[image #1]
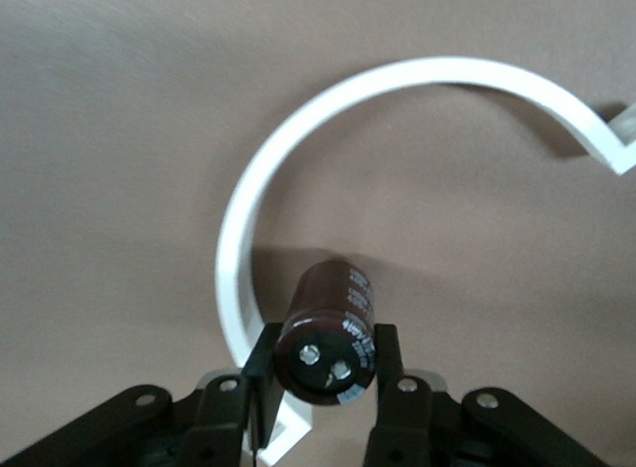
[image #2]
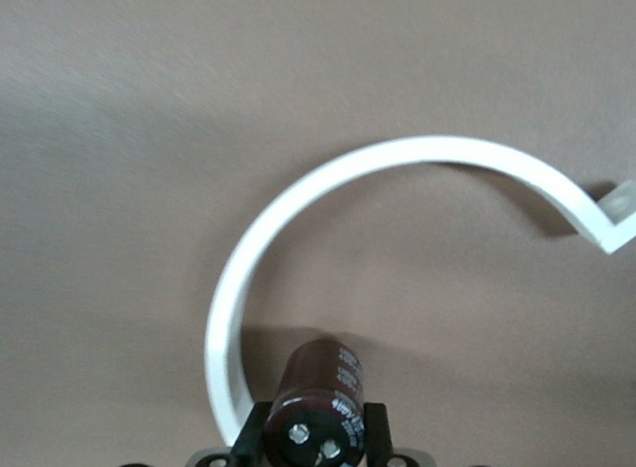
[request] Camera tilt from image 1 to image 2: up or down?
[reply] Up
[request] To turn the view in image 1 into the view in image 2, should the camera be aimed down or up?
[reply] Up
